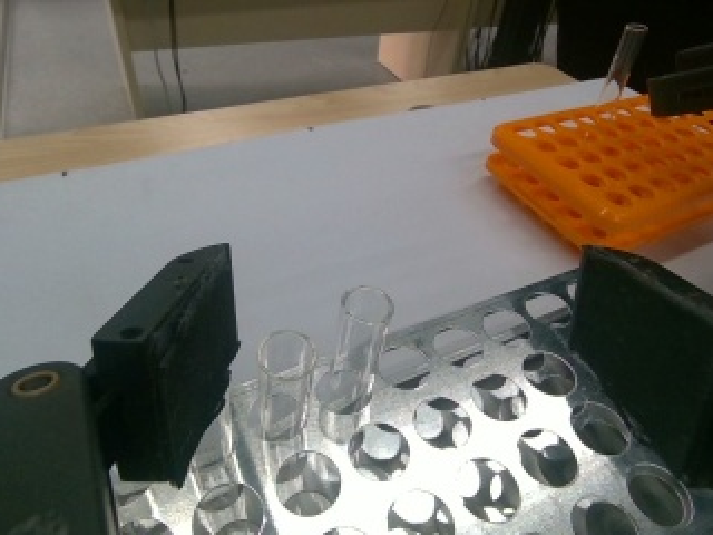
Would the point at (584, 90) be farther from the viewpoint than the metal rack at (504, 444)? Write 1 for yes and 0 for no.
1
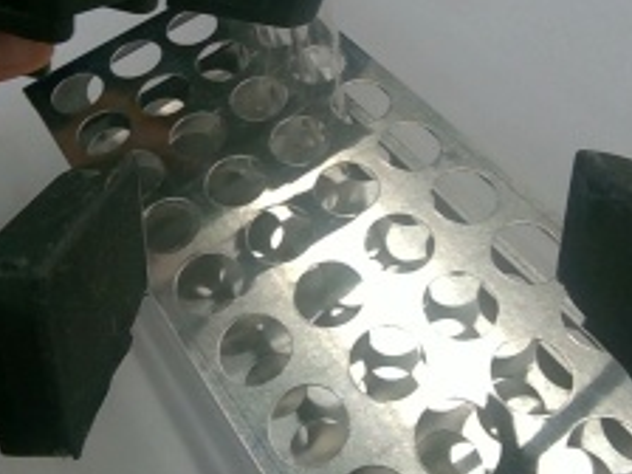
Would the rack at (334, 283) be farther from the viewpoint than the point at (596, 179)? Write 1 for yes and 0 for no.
1
